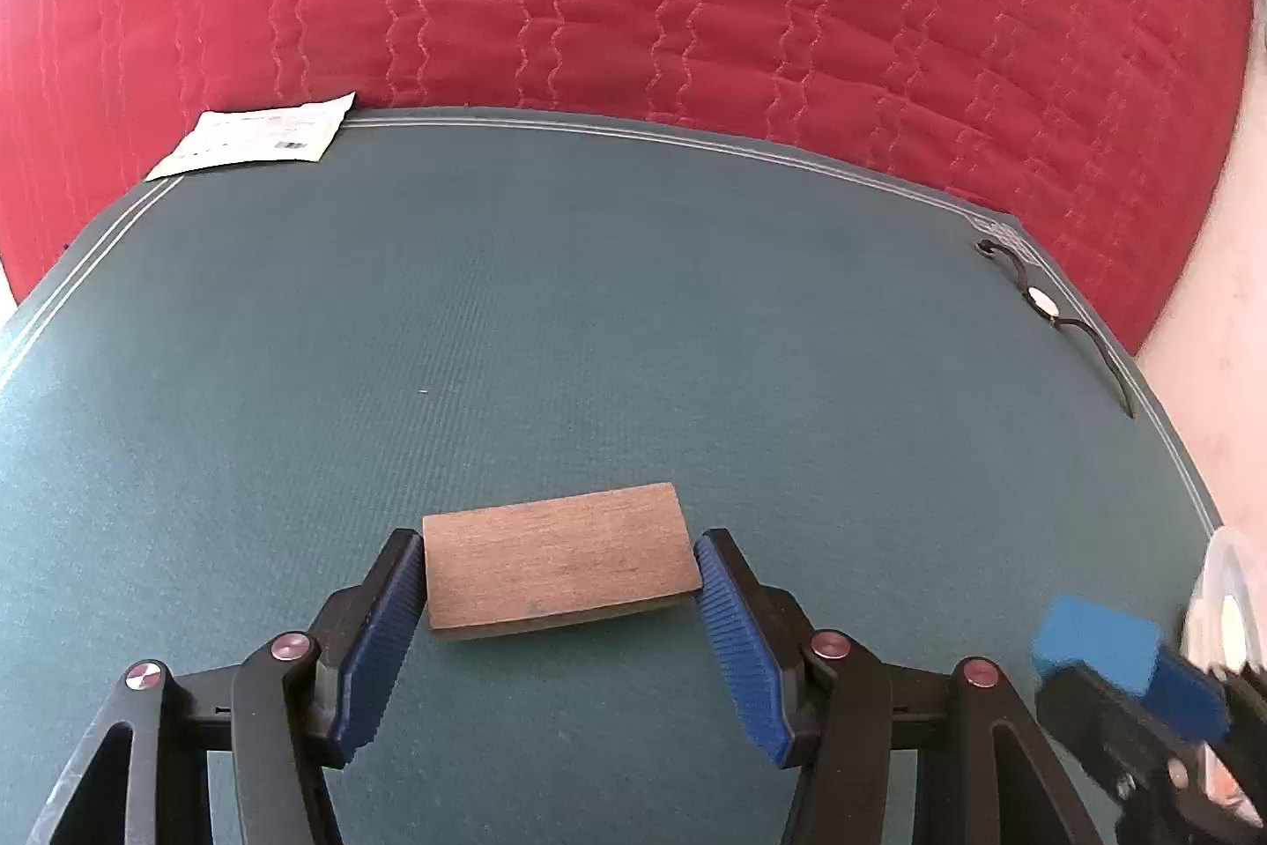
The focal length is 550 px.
**Which way does the paper tag near (276, 133) slide in the picture if it's pulled toward the pale wooden block near (520, 567), right or left?**
right

**Viewing this image upside down (turned, not mirrored), which side of the paper tag near (276, 133) is the pale wooden block near (520, 567) on, right or left?**
left

